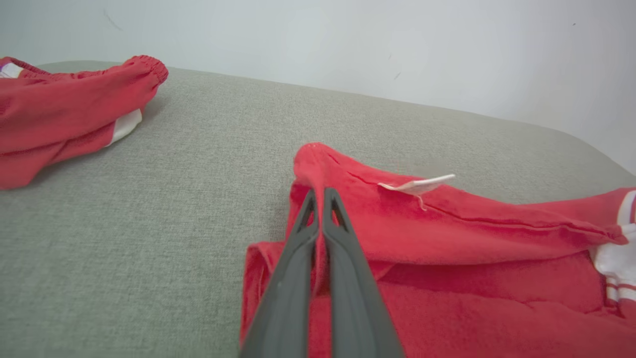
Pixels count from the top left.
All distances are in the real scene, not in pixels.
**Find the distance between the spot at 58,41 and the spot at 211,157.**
49.0 centimeters or so.

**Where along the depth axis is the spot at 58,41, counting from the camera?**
Looks like 40.7 centimeters.

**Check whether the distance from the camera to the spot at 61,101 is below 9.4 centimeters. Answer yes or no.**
no

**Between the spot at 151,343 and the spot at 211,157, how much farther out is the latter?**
The spot at 211,157 sits 8.4 centimeters further back.

